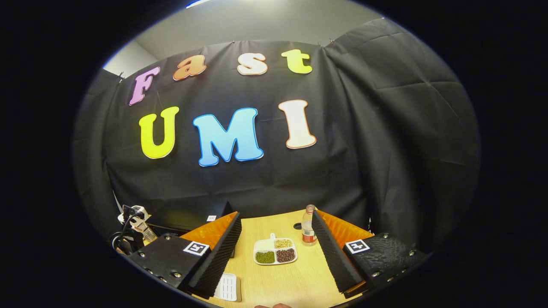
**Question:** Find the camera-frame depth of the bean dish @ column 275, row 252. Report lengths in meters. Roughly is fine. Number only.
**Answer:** 0.36

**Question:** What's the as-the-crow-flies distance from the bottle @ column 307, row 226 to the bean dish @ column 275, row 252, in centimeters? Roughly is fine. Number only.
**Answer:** 16

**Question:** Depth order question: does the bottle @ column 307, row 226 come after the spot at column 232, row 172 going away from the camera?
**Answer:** no

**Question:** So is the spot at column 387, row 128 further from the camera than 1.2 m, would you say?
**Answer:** no

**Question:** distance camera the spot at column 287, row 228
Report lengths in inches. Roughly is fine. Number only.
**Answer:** 20

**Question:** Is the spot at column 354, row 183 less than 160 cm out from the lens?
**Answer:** yes

